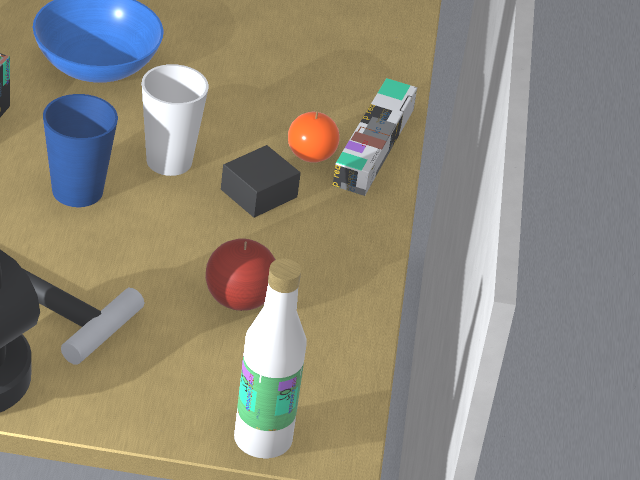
At what distance from the camera does the spot at (305, 296) appear? Roughly is fine.
~2.2 m

At what distance from the camera does the bottle at (272, 368) appear? Roughly is fine.
~1.9 m

At what distance from the camera does the cup at (172, 116) appear? Roughly is fine.
~2.2 m

At what distance from the camera does the box at (374, 137) appear? Roughly is fine.
~2.4 m

At what distance from the camera does the spot at (143, 423) appear? Roughly is fine.
~2.0 m

At what distance from the camera does the spot at (435, 241) appear? Roughly is fine.
~3.3 m

